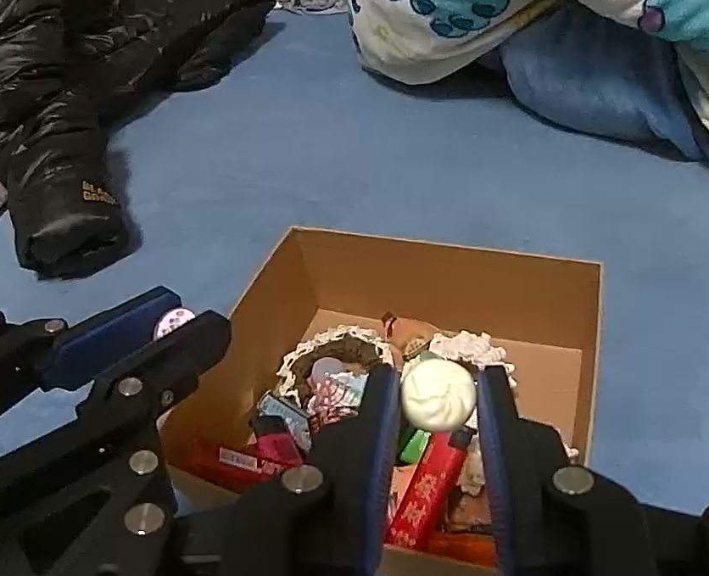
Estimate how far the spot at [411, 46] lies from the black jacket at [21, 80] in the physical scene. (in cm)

~45.7cm.

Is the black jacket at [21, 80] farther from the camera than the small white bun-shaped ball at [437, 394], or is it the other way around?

The black jacket.

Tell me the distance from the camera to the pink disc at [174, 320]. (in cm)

~17.6cm.

